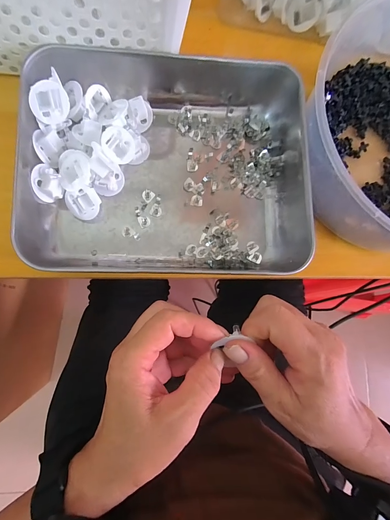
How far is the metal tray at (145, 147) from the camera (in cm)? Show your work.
Endpoints: (14, 164), (307, 164)
Real span ≈ 27.9 cm
Span in pixels = 307 - 14 = 293 px
Focal length ≈ 260 px
Distance from the camera = focal length · real span / span in pixels = 260 · 27.9 / 293 = 24.8 cm
